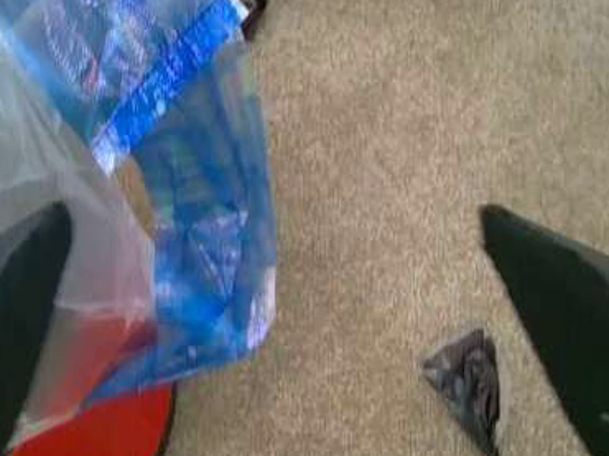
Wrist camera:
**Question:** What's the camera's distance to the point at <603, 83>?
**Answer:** 430 mm

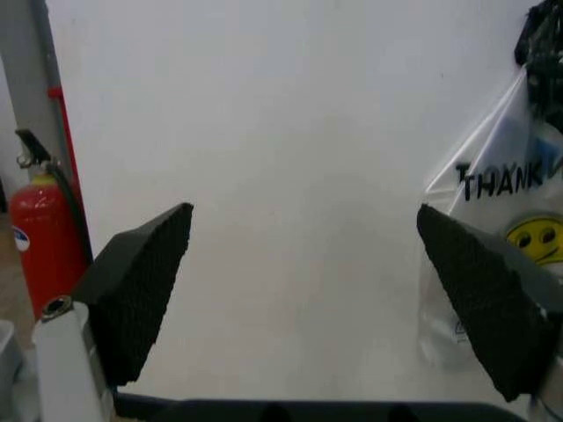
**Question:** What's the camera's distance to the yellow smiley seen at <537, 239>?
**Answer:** 439 mm

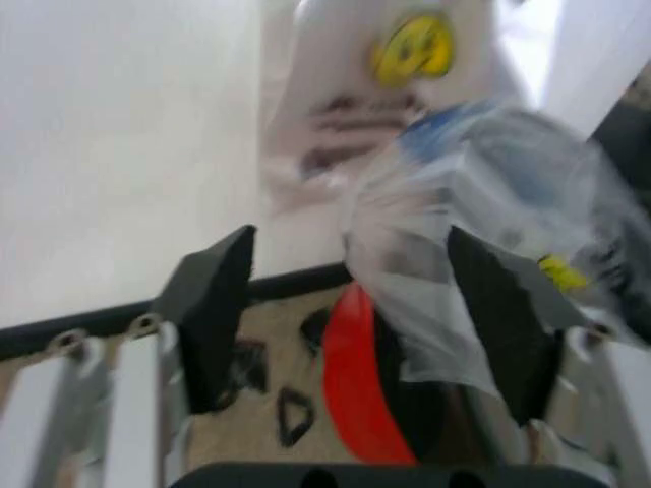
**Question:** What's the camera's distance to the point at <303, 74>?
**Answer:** 314 mm

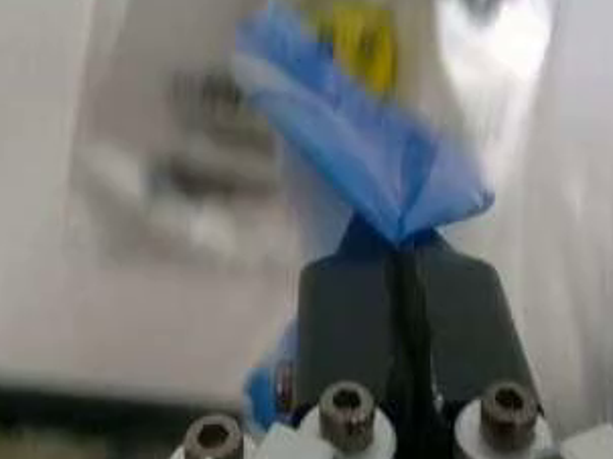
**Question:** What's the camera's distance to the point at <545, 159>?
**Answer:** 590 mm

